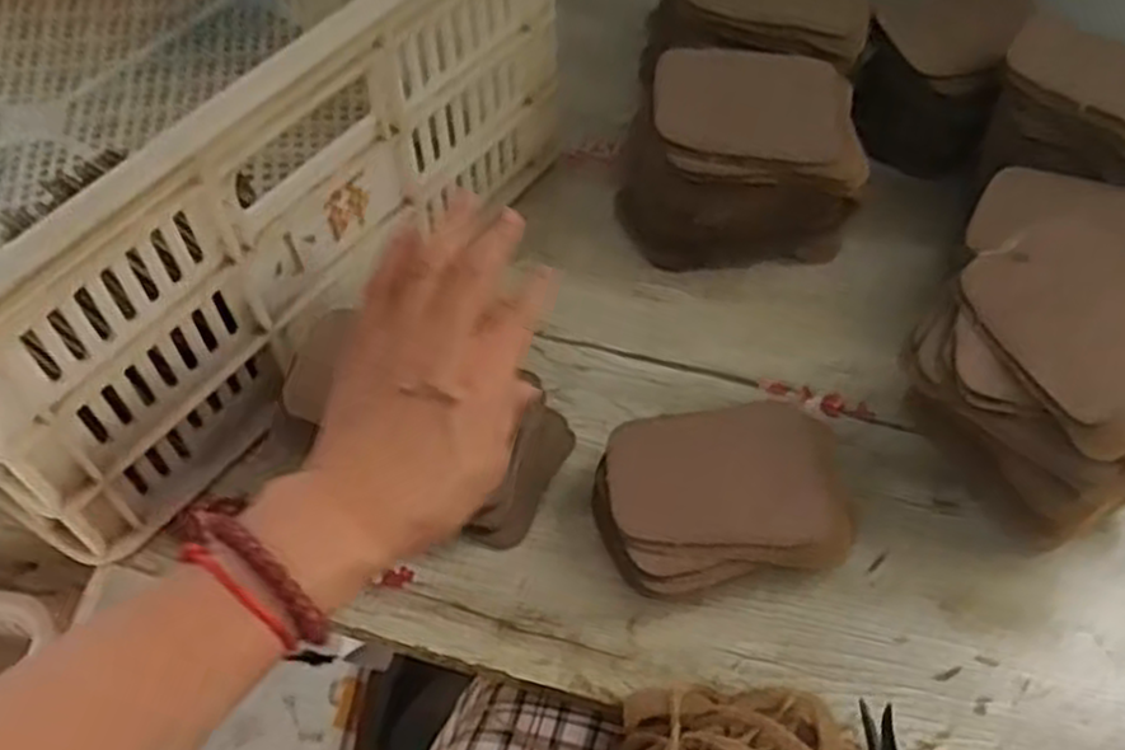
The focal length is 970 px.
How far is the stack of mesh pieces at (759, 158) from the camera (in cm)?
60.6
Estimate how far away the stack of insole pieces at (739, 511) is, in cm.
50.8
